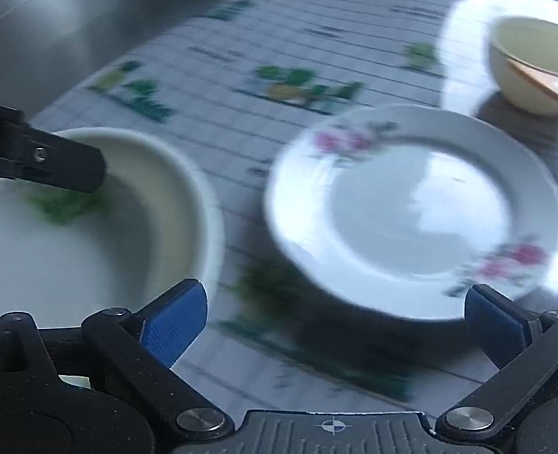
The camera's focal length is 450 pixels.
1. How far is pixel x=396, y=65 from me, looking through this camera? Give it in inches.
15.7 in
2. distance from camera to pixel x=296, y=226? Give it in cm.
25.1 cm
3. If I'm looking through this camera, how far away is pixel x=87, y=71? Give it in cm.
48.4 cm
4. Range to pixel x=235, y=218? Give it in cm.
28.3 cm
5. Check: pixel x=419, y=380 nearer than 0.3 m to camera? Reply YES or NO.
YES
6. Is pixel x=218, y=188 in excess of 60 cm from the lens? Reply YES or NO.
NO
